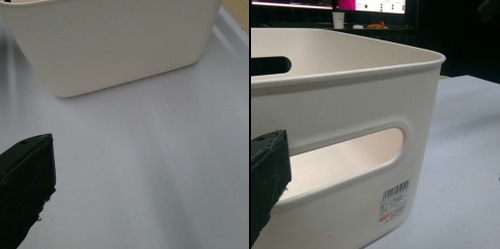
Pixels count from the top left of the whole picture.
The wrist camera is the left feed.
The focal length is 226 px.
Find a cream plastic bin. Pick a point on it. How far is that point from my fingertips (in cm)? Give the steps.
Where the fingertips would meet: at (158, 137), depth ≈ 11.2 cm
Cream plastic bin: at (113, 41), depth ≈ 25.3 cm
Forward = object depth − fingertip depth = 25.3 − 11.2 = 14.1 cm
Right of the fingertips ≈ -3.9 cm
Down from the fingertips ≈ -9.9 cm
Total distance = √(forward² + right² + down²) = √(14.1² + (-3.9)² + (-9.9)²) = 17.7 cm
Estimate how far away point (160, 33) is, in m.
0.267
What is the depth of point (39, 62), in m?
0.249
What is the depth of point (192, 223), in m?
0.241
